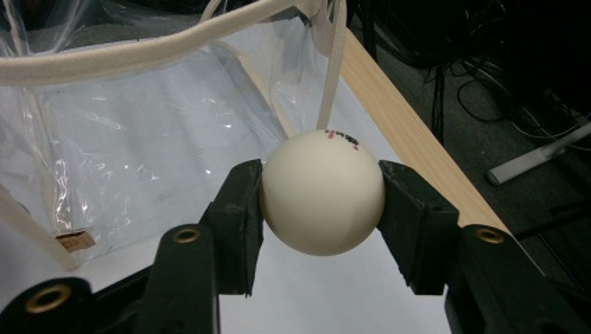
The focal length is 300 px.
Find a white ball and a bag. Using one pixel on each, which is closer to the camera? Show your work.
White ball: pixel (321, 192), depth ≈ 8.2 cm
Bag: pixel (131, 139), depth ≈ 32.7 cm
Compare the depths: 8.2 < 32.7
Answer: white ball
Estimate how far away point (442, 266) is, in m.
0.075
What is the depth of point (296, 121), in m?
0.383
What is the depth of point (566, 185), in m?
1.328
